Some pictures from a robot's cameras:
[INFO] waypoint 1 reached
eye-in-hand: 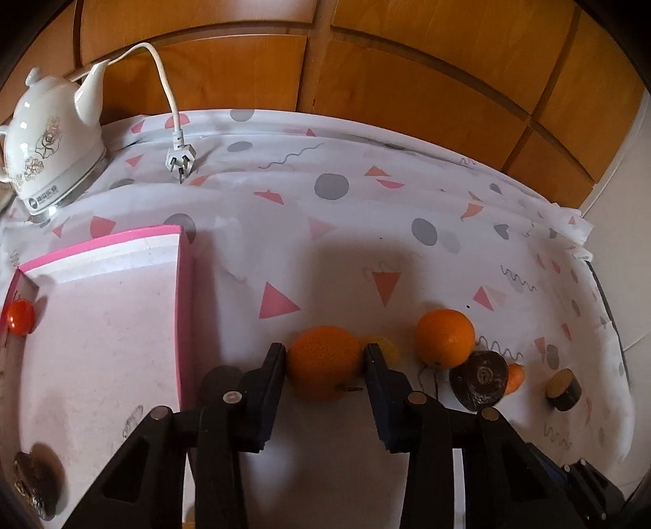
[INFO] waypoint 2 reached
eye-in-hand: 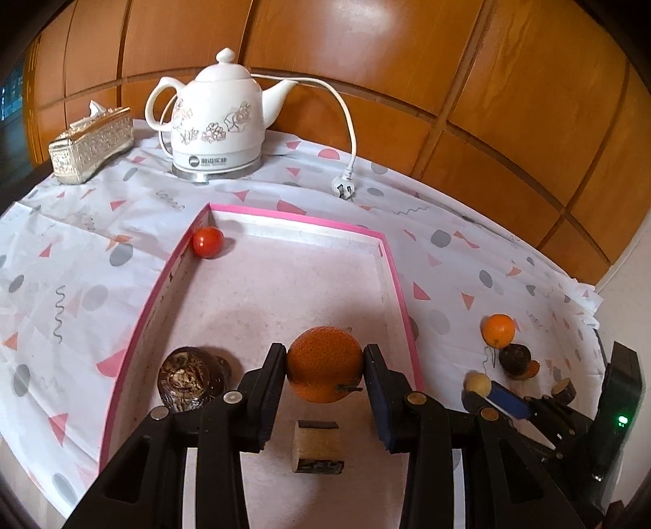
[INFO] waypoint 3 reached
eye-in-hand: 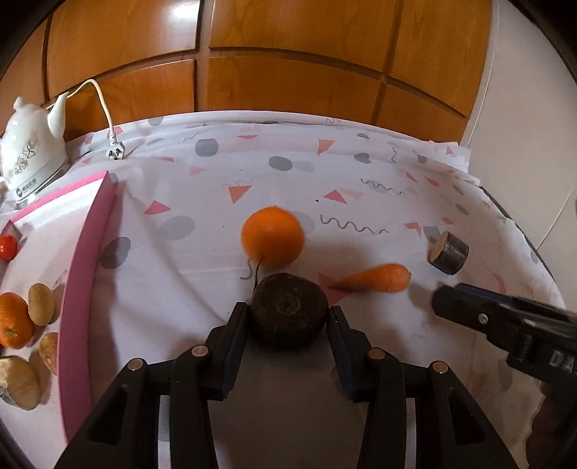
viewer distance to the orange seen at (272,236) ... 12.7 cm
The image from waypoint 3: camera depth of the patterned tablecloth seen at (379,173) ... 29.9 cm
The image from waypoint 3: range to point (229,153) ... 26.6 cm
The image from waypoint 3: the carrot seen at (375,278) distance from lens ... 14.4 cm
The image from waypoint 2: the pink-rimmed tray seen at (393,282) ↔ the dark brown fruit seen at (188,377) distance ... 17.5 cm
